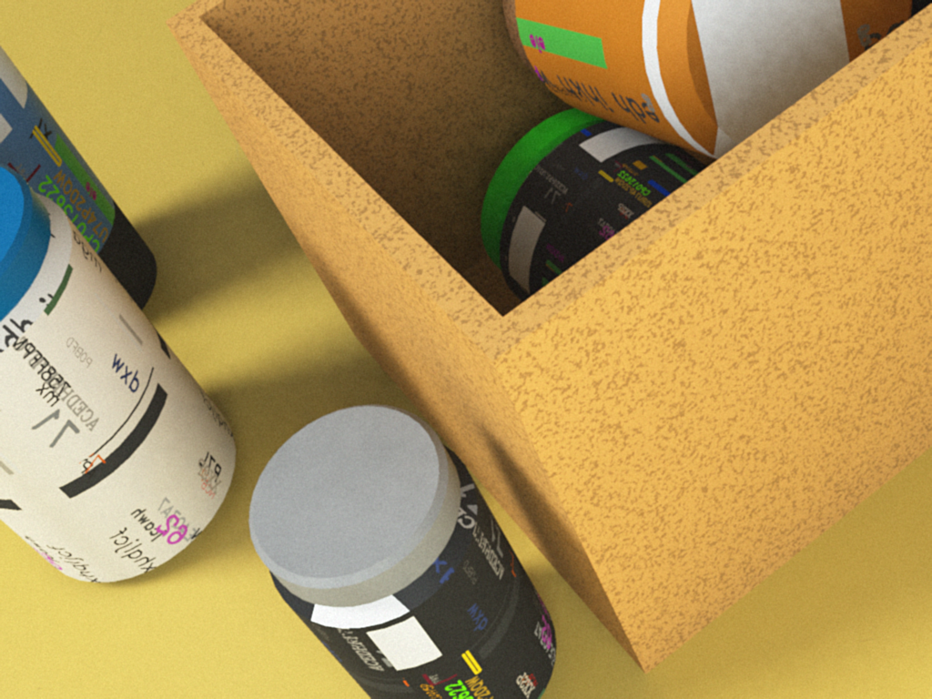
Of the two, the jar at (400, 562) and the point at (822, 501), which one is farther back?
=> The point at (822, 501)
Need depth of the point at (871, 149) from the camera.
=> Approximately 33.2 centimetres
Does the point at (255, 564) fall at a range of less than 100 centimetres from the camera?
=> Yes
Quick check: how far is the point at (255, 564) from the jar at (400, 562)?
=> Approximately 16.9 centimetres
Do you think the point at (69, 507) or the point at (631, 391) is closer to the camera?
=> The point at (631, 391)
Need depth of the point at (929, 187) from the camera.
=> Approximately 35.6 centimetres
